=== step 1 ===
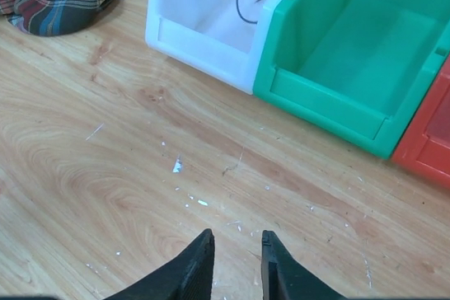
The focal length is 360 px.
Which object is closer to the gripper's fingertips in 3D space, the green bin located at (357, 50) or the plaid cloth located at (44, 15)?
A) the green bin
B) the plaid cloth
A)
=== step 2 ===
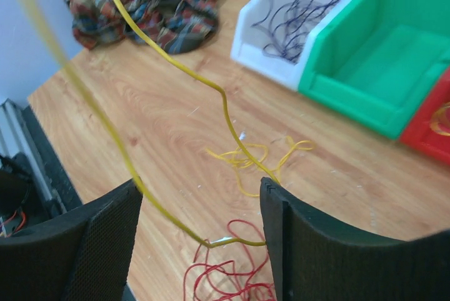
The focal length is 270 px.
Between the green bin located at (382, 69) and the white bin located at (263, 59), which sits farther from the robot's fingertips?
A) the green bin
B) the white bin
A)
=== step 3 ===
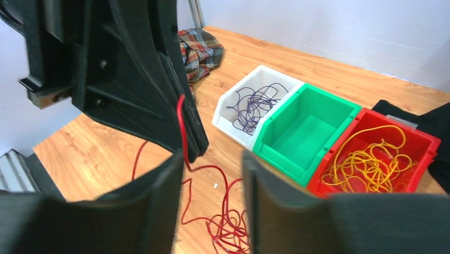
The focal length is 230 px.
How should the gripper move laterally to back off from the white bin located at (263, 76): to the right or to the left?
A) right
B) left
B)
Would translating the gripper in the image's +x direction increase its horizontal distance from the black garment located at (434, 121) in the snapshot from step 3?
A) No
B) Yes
A)
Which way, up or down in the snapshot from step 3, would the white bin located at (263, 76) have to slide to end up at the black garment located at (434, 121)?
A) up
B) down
B)
